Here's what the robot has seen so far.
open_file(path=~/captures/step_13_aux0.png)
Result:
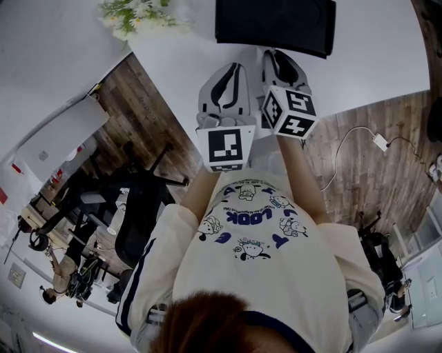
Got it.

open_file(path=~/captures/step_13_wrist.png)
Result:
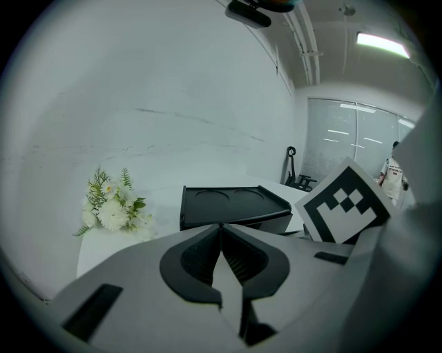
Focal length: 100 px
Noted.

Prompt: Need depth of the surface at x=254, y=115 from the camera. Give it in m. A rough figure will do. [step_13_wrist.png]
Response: Around 0.70m.

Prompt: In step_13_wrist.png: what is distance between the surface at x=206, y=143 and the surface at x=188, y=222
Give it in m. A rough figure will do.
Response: Estimated: 0.40m.

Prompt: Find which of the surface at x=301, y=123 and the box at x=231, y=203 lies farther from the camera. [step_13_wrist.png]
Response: the surface at x=301, y=123

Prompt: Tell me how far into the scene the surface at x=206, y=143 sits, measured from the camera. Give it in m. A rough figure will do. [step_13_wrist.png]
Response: Looks like 0.48m.

